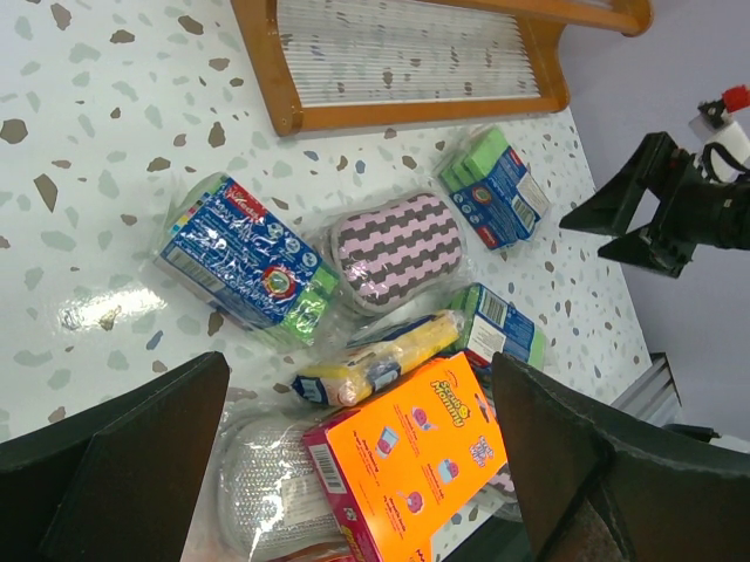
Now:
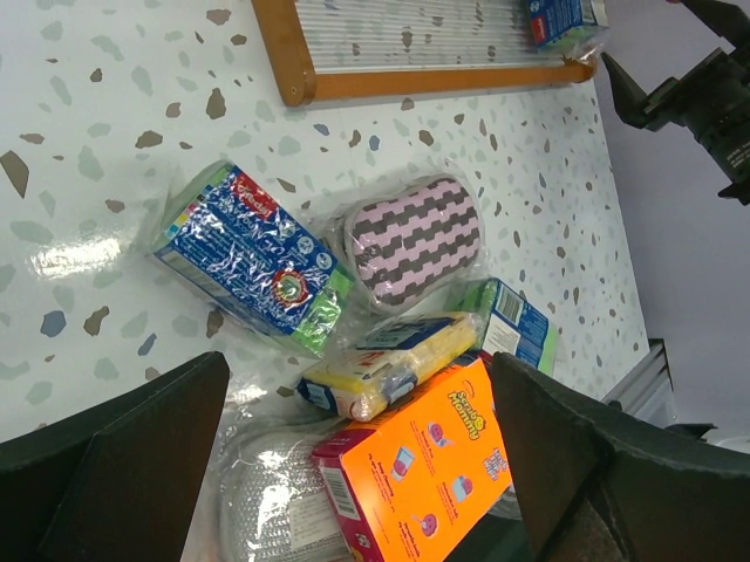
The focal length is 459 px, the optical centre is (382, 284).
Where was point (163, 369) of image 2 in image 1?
[168, 364]
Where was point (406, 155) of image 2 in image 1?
[390, 177]
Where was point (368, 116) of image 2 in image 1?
[354, 144]
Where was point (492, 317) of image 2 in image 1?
[476, 319]
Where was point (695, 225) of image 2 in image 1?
hidden
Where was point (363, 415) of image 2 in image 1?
[349, 398]
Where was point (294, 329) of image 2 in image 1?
[283, 318]
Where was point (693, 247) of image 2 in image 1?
hidden
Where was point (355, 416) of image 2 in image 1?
[342, 400]
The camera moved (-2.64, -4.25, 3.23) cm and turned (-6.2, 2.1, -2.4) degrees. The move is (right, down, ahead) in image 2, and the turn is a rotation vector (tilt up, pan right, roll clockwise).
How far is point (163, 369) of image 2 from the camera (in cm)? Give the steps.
Same point in image 1: (168, 364)
Lens distortion: small
Without the rotation = (168, 364) rotated by (6.2, -2.1, 2.4) degrees = (148, 305)
Parallax in y = 305 - 369 = -64 px
Pixels from centre = 305 - 284 = 21 px
Depth = (focal length * move down - pixels from centre * move ahead) / parallax = (459 * (-4.25) - 21 * 3.23) / (-64) = (-1950.75 - 67.83) / (-64) = -2018.58 / (-64) = 31.5 cm
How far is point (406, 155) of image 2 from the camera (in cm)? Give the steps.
Same point in image 1: (390, 177)
Lens distortion: small
Without the rotation = (390, 177) rotated by (6.2, -2.1, 2.4) degrees = (379, 123)
Parallax in y = 123 - 155 = -32 px
Pixels from centre = 123 - 284 = -161 px
Depth = (focal length * move down - pixels from centre * move ahead) / parallax = (459 * (-4.25) - (-161) * 3.23) / (-32) = (-1950.75 - (-520.03)) / (-32) = -1430.72 / (-32) = 44.7 cm
